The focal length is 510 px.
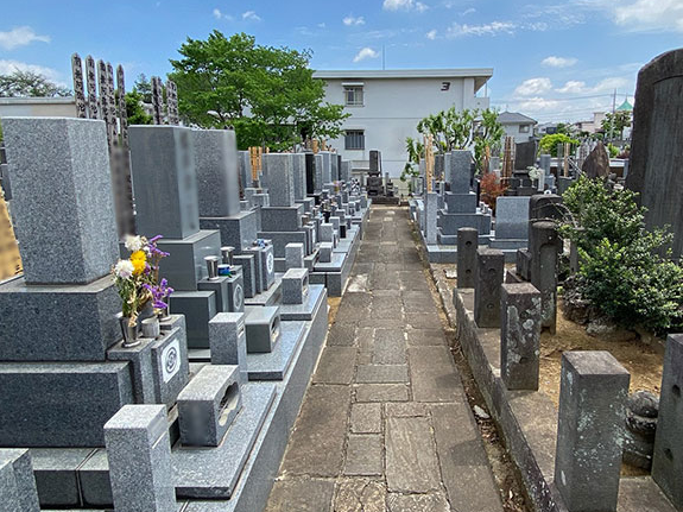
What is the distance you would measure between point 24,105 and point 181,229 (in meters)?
17.3

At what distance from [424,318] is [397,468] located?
3.16 meters

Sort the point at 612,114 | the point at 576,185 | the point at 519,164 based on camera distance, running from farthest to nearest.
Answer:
the point at 612,114 → the point at 519,164 → the point at 576,185

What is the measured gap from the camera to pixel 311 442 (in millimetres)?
4009

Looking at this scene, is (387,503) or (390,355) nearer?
(387,503)

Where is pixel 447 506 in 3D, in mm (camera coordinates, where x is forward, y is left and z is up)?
(3182, -681, -1575)

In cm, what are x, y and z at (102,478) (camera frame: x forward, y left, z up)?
(291, 125, -118)

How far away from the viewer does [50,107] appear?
1971 centimetres

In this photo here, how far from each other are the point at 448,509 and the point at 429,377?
1.86m

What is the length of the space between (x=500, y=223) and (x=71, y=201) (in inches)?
286

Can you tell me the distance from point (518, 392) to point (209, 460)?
218 cm

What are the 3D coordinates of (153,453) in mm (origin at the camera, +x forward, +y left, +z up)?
(2404, 822, -878)

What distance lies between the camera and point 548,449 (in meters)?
2.99

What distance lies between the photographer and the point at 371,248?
36.7ft

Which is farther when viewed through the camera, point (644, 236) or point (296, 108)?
point (296, 108)

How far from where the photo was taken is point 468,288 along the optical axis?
6384 mm

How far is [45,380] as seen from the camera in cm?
309

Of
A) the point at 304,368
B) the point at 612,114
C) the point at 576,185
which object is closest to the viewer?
the point at 304,368

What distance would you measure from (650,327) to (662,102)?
2541 millimetres

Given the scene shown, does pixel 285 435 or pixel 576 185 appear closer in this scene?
pixel 285 435

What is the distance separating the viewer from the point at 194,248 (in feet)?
15.1

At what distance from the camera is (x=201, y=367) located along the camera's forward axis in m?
3.78

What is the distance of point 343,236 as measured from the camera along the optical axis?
417 inches
